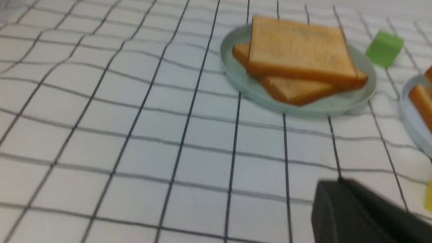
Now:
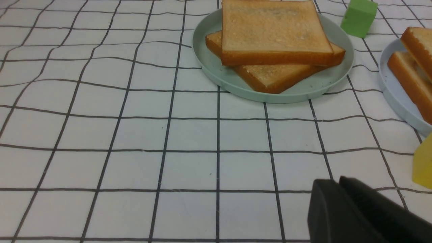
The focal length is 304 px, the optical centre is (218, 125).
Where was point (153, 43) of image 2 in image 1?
[181, 44]
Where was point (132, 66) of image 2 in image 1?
[159, 63]
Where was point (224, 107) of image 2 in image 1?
[244, 112]
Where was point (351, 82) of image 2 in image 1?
[372, 107]
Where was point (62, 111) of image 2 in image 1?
[86, 94]
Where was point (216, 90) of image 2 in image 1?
[237, 96]
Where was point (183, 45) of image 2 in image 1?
[210, 50]
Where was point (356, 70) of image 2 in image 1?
[377, 96]
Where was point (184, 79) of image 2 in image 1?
[207, 81]
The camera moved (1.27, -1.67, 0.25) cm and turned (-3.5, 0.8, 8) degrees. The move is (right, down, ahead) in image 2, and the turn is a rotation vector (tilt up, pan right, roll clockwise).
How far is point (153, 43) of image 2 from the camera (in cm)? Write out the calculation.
Match in image 1: (181, 44)
Lens distortion: small
Without the rotation = (181, 44) rotated by (3.5, -0.8, -8) degrees = (164, 30)
Shift in y = 30 - 43 = -13 px
Pixels from centre = 30 - 125 = -95 px
Depth = (focal length × move down - pixels from centre × move ahead) / shift = (304 × (-1.67) - (-95) × 0.25) / (-13) = (-507.68 - (-23.75)) / (-13) = -483.93 / (-13) = 37.2 cm
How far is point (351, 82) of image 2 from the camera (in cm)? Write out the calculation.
Match in image 1: (372, 107)
Lens distortion: small
Without the rotation = (372, 107) rotated by (3.5, -0.8, -8) degrees = (363, 67)
Shift in y = 67 - 82 = -15 px
Pixels from centre = 67 - 125 = -58 px
Depth = (focal length × move down - pixels from centre × move ahead) / shift = (304 × (-1.67) - (-58) × 0.25) / (-15) = (-507.68 - (-14.5)) / (-15) = -493.18 / (-15) = 32.9 cm
